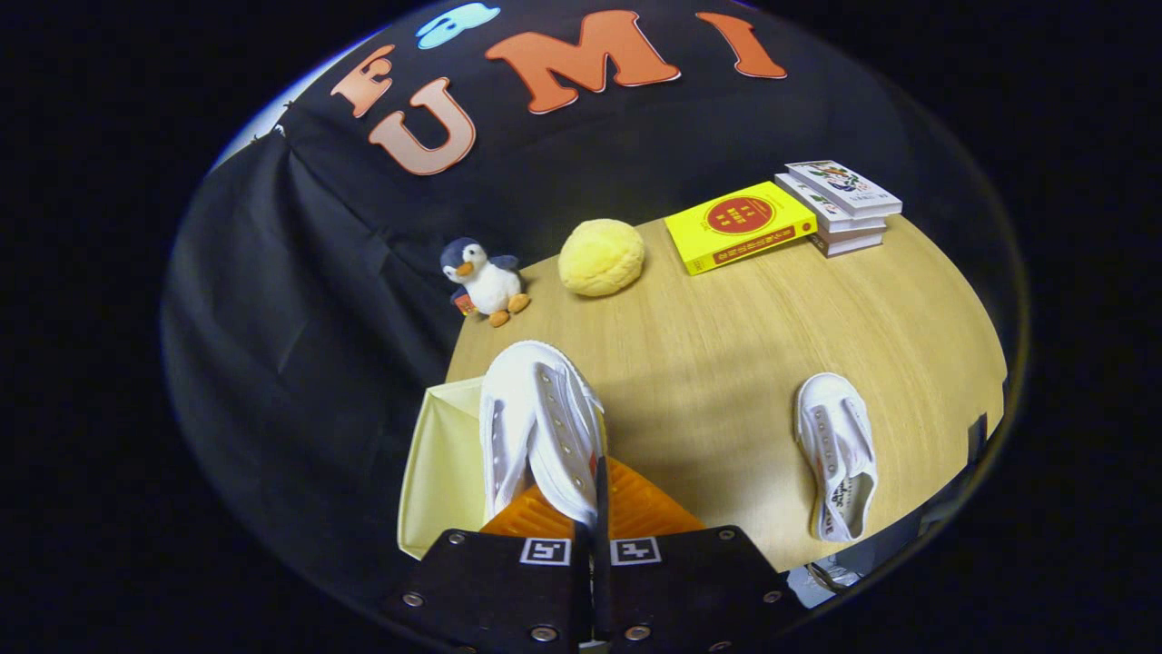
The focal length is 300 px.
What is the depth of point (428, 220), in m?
0.738
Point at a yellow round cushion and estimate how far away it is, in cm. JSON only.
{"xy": [603, 252], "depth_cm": 47.6}
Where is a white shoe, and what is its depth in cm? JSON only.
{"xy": [832, 428], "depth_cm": 21.7}
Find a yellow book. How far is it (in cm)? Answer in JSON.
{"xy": [752, 219], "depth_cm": 43.4}
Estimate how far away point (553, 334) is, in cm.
55.2
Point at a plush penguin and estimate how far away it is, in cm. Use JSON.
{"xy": [490, 280], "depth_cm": 58.9}
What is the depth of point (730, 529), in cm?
6.4
